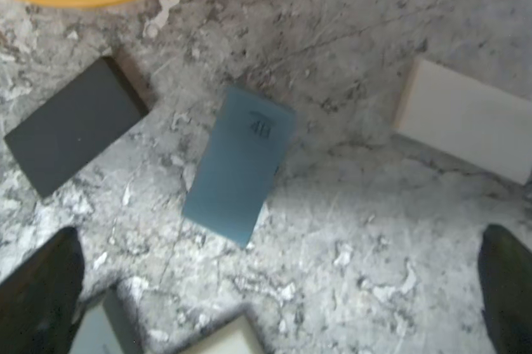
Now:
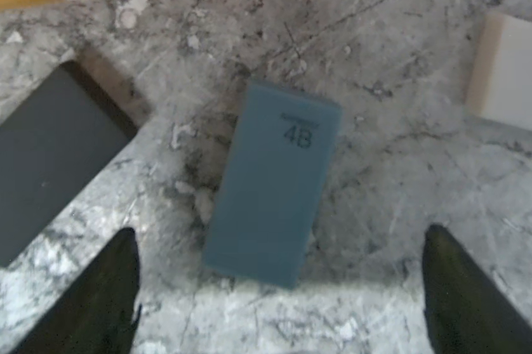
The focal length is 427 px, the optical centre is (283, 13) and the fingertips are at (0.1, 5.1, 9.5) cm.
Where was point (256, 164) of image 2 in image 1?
[227, 147]
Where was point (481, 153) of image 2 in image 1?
[403, 165]
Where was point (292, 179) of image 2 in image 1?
[252, 163]
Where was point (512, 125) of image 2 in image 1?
[424, 143]
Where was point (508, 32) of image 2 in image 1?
[421, 70]
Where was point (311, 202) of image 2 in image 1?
[264, 182]
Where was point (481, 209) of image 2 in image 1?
[400, 209]
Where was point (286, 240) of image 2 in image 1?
[243, 211]
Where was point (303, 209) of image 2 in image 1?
[257, 187]
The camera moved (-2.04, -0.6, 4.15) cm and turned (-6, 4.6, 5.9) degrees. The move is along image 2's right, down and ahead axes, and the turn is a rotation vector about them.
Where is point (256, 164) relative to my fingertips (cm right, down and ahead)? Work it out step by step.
Same point in image 1: (227, 147)
Lens distortion: small
Without the rotation = (227, 147) rotated by (6, -4.6, -5.9) degrees = (205, 107)
Parallax in y = 107 - 164 = -57 px
Pixels from centre = 107 - 13 = 94 px
Depth = (focal length * move down - pixels from centre * move ahead) / parallax = (427 * (-0.6) - 94 * 4.15) / (-57) = (-256.2 - 390.1) / (-57) = -646.3 / (-57) = 11.3 cm
Right of the camera ≈ -0.7 cm
Down from the camera ≈ 3.7 cm
Offset = (right, down, depth) - fingertips = (-0.7, 3.7, 11.3) - (0.1, 5.1, 9.5) = (-0.8, -1.4, 1.8) cm
Would closing now pinch that exact spot? no
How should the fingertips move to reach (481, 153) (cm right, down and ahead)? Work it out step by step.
Same point in image 1: (403, 165)
Lens distortion: small
Without the rotation = (403, 165) rotated by (6, -4.6, -5.9) degrees = (376, 103)
Parallax in x = 376 - 481 = -105 px
Pixels from centre = 376 - 283 = 93 px
Depth = (focal length * move right - pixels from centre * move ahead) / parallax = (427 * (-2.04) - 93 * 4.15) / (-105) = (-871.08 - 385.95) / (-105) = -1257.03 / (-105) = 12.0 cm
Right of the camera ≈ 5.6 cm
Down from the camera ≈ 3.7 cm
Offset = (right, down, depth) - fingertips = (5.6, 3.7, 12.0) - (0.1, 5.1, 9.5) = (5.5, -1.4, 2.5) cm
Would closing now pinch that exact spot? no
